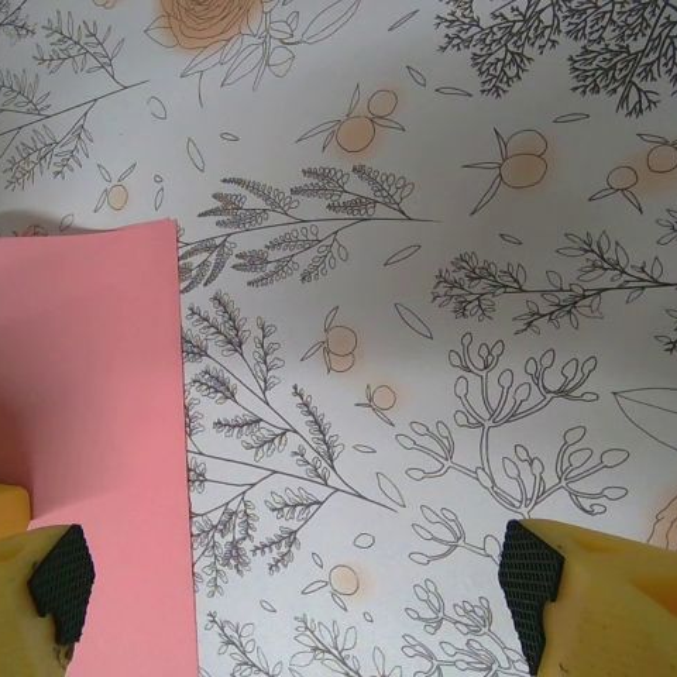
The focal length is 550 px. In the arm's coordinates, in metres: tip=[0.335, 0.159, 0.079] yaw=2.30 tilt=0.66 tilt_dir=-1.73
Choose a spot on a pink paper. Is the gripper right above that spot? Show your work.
Pink paper: at (68, 320)
Where the gripper would land: (399, 476)
Gap right in the image ≈ -0.120 m
Gap up in the image ≈ 0.050 m
Image right, in the arm's axes = (cos(yaw), sin(yaw)) = (cos(2.30), sin(2.30)) = (-0.666, 0.746)
Image up, in the arm's axes = (-sin(yaw), cos(yaw)) = (-0.746, -0.666)
Move = gap right × image right + gap up × image up = -0.120 × (-0.666, 0.746) + 0.050 × (-0.746, -0.666) = (0.043, -0.123) m
New position = tip + move = (0.335, 0.159) + (0.043, -0.123) = (0.378, 0.036) m
Length of the move = √(0.043² + (-0.123)²) = 0.130 m
Lined up (within 0.02 m)? 0.130 ≥ 0.02, so no
